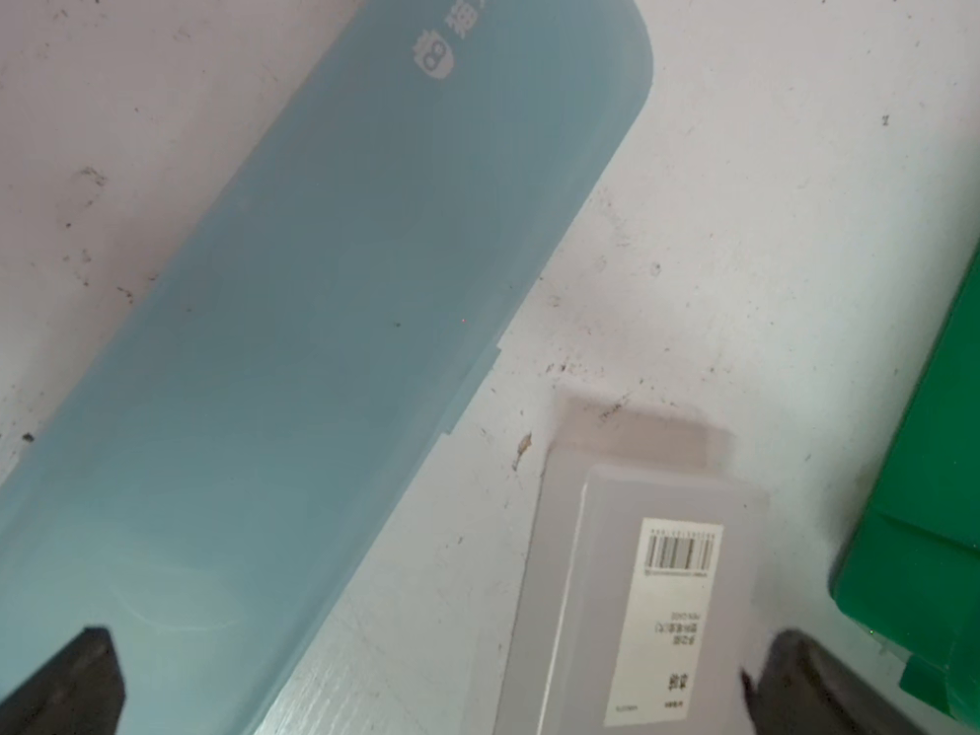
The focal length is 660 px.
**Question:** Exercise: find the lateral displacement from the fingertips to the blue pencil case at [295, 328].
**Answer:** left 32 mm

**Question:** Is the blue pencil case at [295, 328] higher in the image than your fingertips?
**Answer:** yes

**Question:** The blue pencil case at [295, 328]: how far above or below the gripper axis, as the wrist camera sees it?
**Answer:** up 14 mm

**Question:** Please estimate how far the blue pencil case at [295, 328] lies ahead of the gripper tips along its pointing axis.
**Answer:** 68 mm

